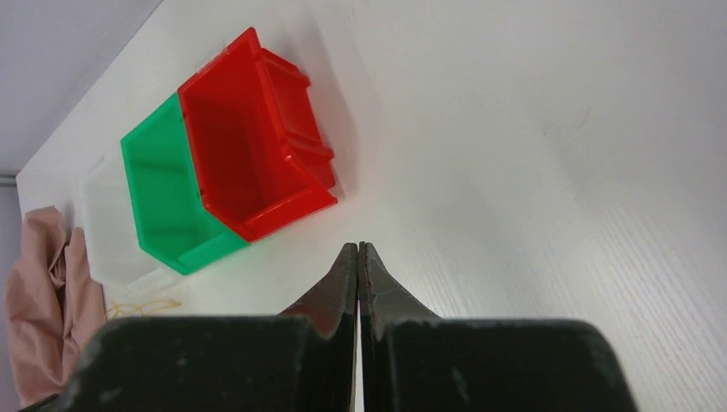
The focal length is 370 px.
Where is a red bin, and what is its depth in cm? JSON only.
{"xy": [261, 154], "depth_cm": 43.3}
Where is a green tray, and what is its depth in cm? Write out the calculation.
Pixel: (185, 238)
Opposite edges: (137, 126), (203, 266)
Size in pixels = sqrt((203 - 137)^2 + (266 - 126)^2) = 155 px
Actual size ≈ 18.4 cm
Depth = focal length * actual size / size in pixels = 370 * 18.4 / 155 = 43.9 cm
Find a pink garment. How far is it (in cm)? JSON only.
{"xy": [54, 298], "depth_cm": 63.3}
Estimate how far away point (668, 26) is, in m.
0.25
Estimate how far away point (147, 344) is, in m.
0.03
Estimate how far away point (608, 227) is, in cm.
26.5
